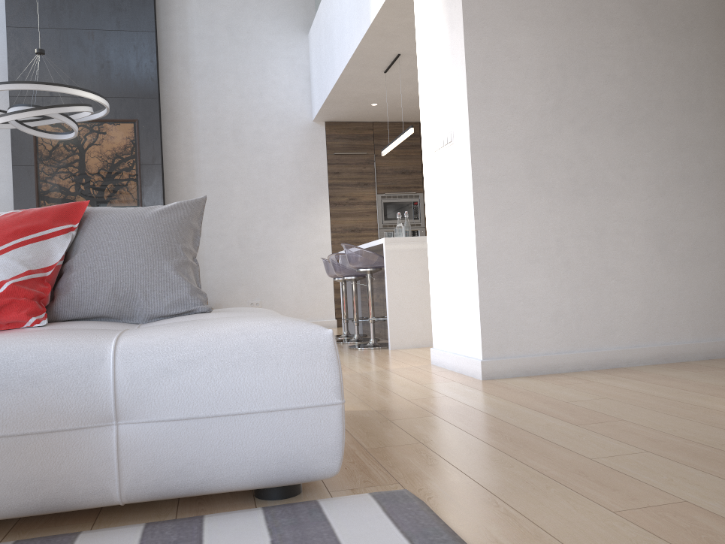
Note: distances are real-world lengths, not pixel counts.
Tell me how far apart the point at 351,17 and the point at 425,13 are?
2053 millimetres

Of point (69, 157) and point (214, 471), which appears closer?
point (214, 471)

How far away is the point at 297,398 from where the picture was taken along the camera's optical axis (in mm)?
1520

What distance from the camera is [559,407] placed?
2.52 metres

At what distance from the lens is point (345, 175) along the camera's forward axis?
26.6ft

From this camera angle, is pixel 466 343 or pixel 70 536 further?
pixel 466 343

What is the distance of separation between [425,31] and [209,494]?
3062 millimetres

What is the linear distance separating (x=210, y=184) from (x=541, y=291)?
5.23m

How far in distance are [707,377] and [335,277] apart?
3.86 metres

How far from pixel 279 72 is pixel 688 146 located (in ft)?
17.8

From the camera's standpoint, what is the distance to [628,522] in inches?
52.6

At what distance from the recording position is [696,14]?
365cm

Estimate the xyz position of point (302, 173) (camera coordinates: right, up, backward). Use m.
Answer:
(-0.72, 1.18, -7.98)

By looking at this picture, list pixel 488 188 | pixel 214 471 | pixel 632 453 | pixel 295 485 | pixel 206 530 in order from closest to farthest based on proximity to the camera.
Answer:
pixel 206 530 < pixel 214 471 < pixel 295 485 < pixel 632 453 < pixel 488 188

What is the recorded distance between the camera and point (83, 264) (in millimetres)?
2091

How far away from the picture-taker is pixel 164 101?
765cm

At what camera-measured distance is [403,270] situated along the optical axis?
16.6 feet

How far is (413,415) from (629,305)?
5.25 feet

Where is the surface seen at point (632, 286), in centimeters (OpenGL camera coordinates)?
(143, -8, -351)

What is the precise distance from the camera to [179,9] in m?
7.73

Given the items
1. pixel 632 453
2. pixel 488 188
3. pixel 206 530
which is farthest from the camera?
pixel 488 188

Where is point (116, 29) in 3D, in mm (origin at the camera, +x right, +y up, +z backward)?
(-2680, 2636, -7256)

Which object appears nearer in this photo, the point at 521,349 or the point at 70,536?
the point at 70,536
